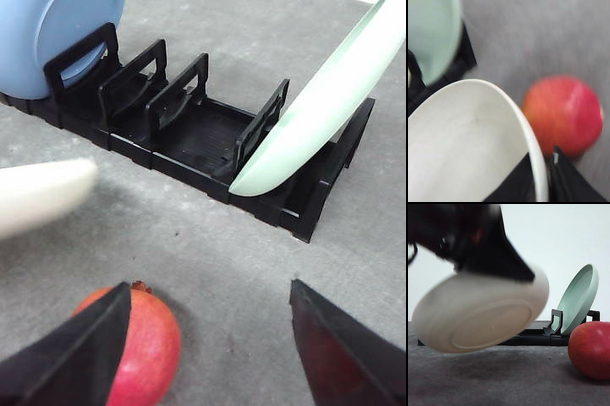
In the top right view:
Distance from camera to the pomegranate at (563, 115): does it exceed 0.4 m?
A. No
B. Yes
A.
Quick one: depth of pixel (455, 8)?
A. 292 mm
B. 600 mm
A.
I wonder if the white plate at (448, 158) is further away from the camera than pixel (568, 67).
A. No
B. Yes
A.
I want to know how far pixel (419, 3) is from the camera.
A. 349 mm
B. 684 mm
A.
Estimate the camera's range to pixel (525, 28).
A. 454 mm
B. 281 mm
A.
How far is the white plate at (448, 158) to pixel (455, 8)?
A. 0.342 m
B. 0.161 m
B.
